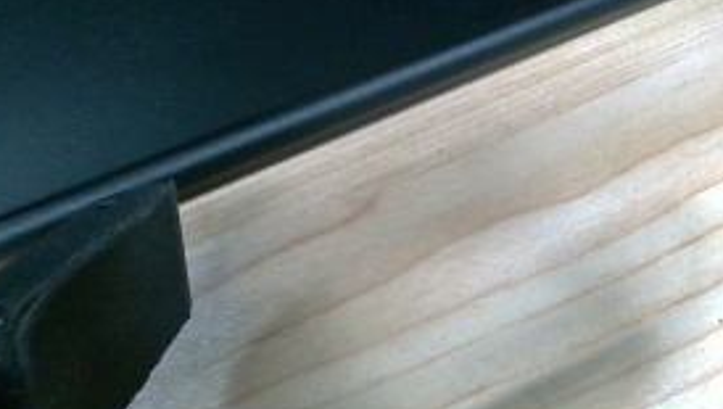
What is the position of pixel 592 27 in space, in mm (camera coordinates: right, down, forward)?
(52, -40, 124)

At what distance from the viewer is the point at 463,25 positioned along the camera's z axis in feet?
0.420

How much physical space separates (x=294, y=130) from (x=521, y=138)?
4.8cm

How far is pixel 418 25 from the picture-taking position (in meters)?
0.129

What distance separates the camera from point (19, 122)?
0.124 m

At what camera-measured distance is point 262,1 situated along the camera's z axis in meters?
0.133

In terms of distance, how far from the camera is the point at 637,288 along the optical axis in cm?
10.5

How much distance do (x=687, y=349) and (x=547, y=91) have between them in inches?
2.33

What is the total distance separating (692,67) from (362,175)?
0.080 m

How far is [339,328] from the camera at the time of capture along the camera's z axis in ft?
0.346

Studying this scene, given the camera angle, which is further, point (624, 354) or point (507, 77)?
point (507, 77)

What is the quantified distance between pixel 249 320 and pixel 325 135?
0.041 meters

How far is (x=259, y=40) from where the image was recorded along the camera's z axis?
0.423 ft

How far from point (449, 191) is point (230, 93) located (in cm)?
5.1

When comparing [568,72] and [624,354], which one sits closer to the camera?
[624,354]

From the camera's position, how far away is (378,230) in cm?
11.3

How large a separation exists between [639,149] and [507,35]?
37 millimetres

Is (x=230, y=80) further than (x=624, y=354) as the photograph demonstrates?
Yes

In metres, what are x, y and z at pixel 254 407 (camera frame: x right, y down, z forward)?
(-0.018, 0.034, 0.101)

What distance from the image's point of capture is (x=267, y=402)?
0.331 ft

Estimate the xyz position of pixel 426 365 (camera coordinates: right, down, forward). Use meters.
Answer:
(0.012, 0.028, 0.102)
